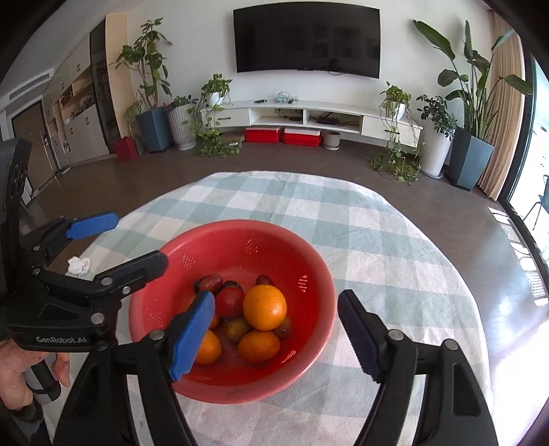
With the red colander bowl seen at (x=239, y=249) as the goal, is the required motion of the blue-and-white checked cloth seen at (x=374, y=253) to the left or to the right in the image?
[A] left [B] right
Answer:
[A]
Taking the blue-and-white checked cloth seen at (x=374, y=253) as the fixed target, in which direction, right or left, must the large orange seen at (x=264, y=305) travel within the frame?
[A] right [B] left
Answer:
[A]
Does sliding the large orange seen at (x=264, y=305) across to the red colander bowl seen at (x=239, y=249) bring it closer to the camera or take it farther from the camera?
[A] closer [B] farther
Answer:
[B]
